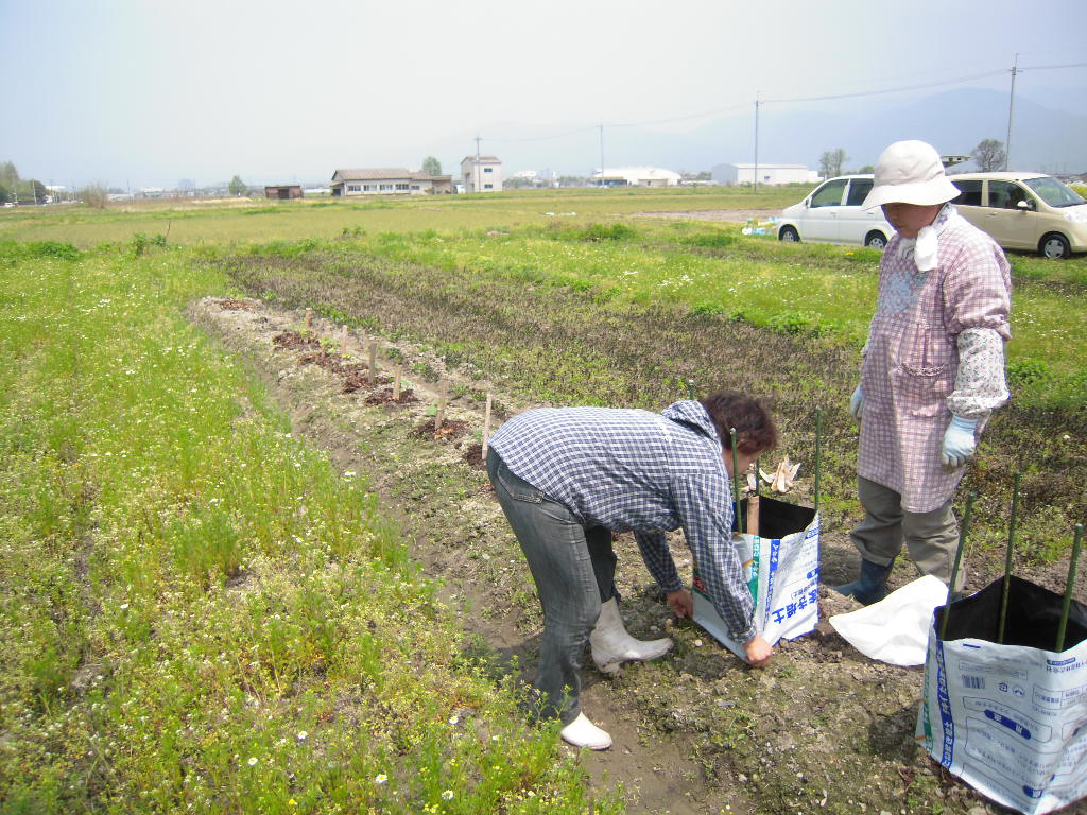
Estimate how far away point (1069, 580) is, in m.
2.004
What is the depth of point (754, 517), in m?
2.811
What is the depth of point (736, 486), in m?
2.600
